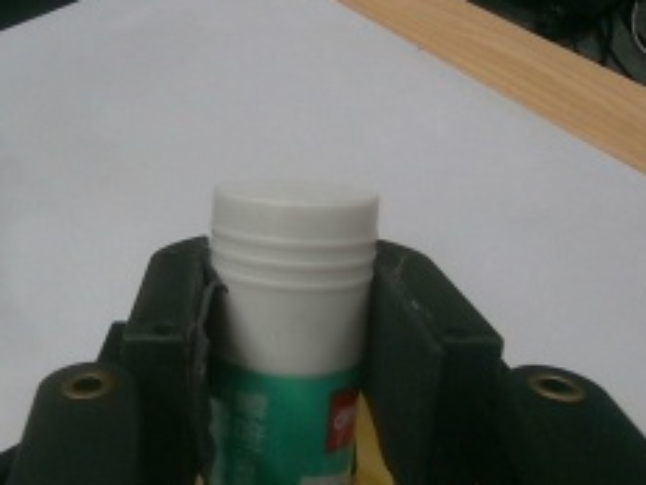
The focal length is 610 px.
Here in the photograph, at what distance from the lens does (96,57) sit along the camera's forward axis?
1.227 feet

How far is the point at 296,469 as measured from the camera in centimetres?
8.7

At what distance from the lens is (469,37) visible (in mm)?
436

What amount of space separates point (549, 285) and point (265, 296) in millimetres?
219

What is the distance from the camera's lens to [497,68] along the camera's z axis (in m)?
0.414

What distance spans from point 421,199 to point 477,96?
91mm

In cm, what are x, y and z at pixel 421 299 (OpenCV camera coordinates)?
(1.2, 0.7, 8.0)

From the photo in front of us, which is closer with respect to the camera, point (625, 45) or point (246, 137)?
point (246, 137)

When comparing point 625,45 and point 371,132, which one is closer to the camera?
point 371,132

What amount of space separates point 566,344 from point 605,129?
0.174 metres

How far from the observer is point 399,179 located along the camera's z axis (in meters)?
0.313

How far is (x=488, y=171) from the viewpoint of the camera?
1.050 feet

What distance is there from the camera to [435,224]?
29.4cm

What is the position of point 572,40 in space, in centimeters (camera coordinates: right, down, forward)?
(58.7, -48.5, 157.8)

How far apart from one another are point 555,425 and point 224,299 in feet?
0.140

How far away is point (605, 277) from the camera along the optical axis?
0.918 ft

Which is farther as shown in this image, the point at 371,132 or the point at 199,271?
the point at 371,132
